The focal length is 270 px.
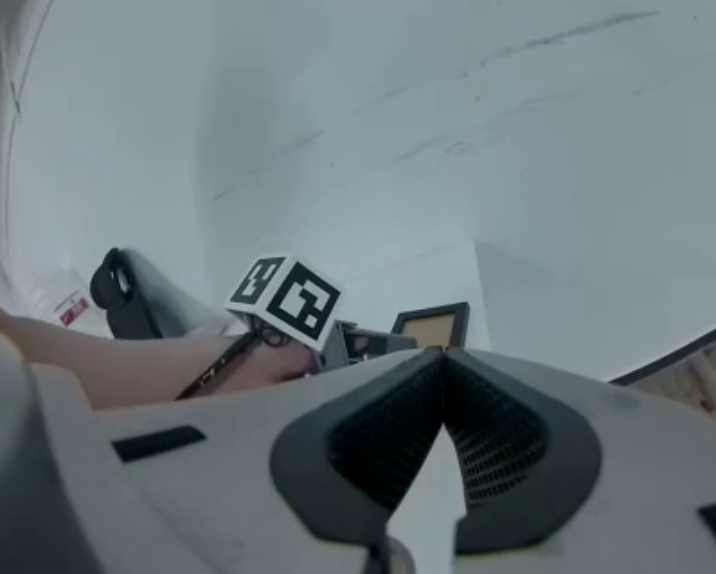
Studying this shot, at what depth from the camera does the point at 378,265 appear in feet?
2.02

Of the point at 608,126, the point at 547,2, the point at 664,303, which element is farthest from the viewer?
the point at 664,303

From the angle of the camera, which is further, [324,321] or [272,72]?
[272,72]

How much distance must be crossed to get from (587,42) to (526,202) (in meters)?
0.33

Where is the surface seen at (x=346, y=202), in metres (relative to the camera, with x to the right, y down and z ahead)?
(-0.029, -0.171, 0.551)

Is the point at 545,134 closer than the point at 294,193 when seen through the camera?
Yes

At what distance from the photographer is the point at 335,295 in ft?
0.91

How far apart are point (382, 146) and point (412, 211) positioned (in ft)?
0.47

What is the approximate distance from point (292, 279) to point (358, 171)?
33.2cm

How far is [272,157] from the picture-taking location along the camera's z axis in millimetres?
542

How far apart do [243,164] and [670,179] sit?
0.96m

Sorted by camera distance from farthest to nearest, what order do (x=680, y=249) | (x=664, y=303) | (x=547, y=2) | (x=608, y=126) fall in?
(x=664, y=303) → (x=680, y=249) → (x=608, y=126) → (x=547, y=2)

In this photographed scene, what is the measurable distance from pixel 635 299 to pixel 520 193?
0.48 m

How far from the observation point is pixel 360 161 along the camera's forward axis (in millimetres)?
491

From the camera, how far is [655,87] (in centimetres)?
21.2

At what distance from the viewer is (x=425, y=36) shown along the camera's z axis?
0.33m

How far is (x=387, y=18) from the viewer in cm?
32.6

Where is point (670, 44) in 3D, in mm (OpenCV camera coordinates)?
(552, -433, 146)

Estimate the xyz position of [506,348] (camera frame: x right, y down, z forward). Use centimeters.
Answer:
(38.8, 18.3, 67.2)

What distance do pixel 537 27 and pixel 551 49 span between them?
0.05 m

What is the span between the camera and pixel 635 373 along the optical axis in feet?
2.13

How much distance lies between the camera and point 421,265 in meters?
0.56

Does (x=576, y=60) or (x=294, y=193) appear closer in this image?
(x=576, y=60)
